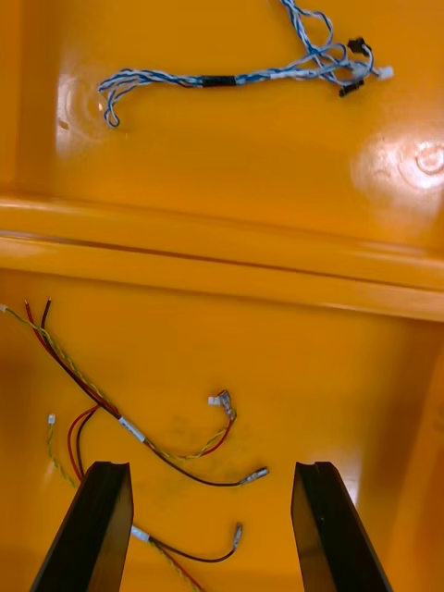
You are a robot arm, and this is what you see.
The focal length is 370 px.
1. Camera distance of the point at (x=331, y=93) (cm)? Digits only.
21.7
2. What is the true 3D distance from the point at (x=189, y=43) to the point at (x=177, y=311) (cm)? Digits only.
16.1
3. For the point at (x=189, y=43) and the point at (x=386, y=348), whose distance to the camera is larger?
point at (x=386, y=348)
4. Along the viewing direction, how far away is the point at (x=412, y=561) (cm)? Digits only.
25.6
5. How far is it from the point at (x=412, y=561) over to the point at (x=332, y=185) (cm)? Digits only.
26.8
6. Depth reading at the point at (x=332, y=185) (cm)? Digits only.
22.8
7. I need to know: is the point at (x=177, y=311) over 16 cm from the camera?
Yes
